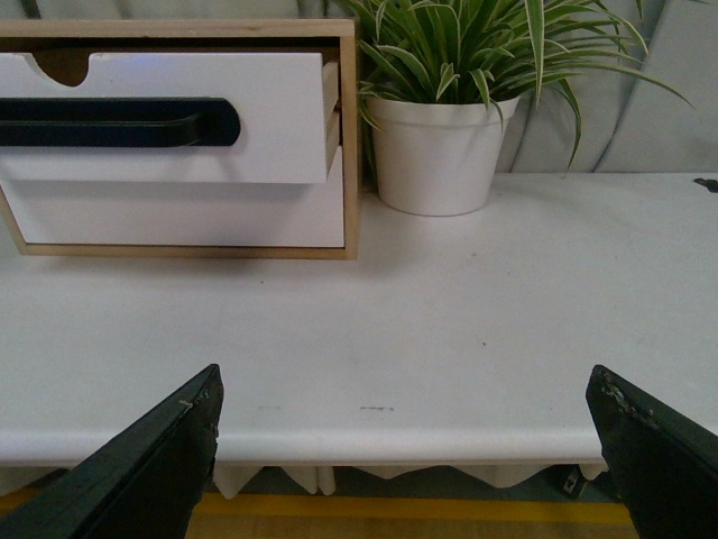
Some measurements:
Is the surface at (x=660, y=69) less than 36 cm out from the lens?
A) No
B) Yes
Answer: A
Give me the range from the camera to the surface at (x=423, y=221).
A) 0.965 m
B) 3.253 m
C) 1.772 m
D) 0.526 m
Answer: D
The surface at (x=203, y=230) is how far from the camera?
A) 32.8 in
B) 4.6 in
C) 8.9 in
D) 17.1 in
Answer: D
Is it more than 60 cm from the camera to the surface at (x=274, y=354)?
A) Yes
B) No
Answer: B
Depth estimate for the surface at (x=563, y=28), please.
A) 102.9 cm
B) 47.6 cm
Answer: B
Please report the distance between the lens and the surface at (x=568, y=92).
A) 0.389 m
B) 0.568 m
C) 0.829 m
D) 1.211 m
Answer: B
